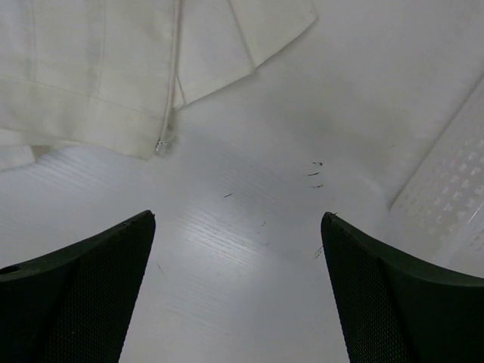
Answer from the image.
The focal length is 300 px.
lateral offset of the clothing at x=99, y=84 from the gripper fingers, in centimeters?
Roughly 10.3 cm left.

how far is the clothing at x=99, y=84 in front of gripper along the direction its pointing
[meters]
That'd be 0.108 m.

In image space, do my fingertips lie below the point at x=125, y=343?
No.

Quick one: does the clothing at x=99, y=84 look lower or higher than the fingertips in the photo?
In the photo, the clothing at x=99, y=84 appears higher than the fingertips.

